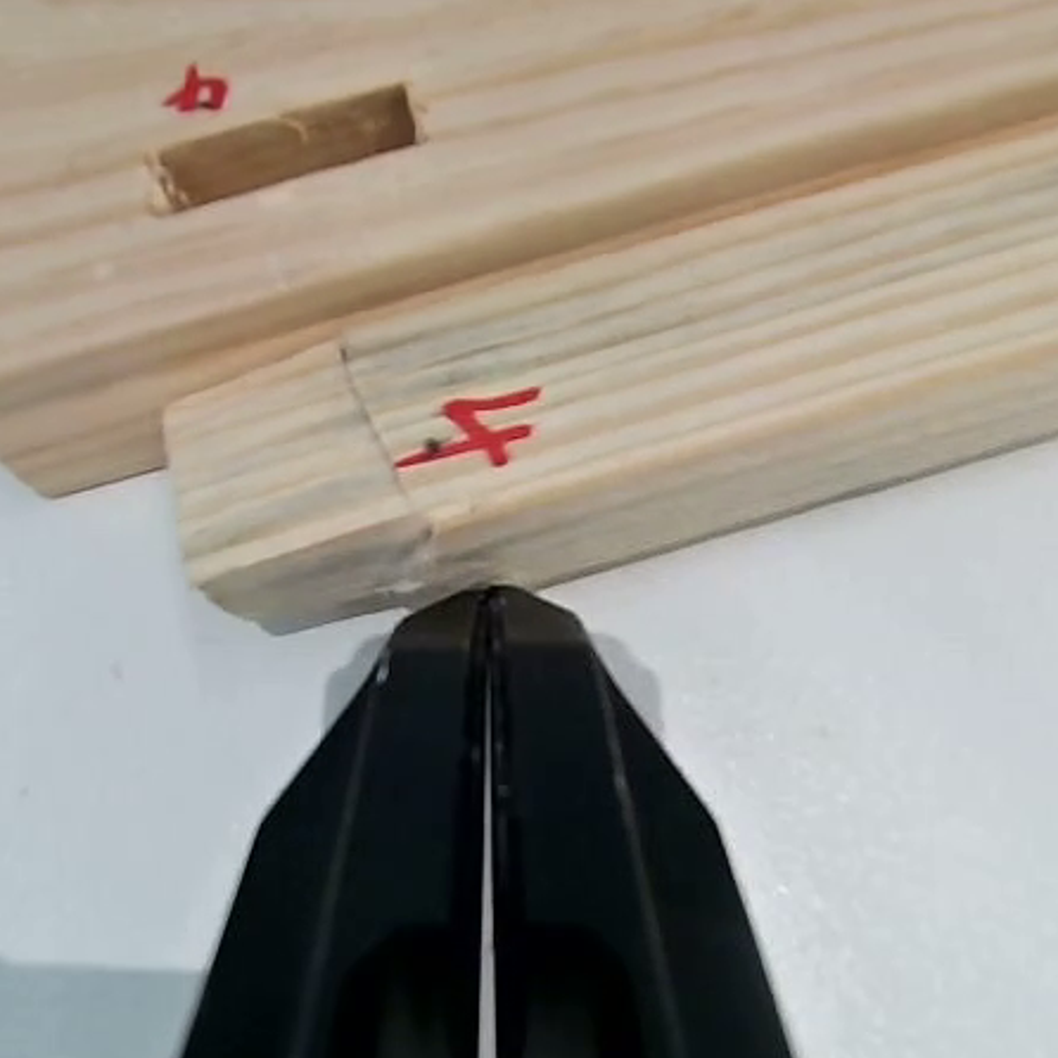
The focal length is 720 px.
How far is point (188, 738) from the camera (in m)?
0.094
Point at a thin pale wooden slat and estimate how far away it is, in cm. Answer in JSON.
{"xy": [864, 335], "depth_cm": 8.6}
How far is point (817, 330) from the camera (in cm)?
8.7
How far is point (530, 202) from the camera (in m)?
0.091
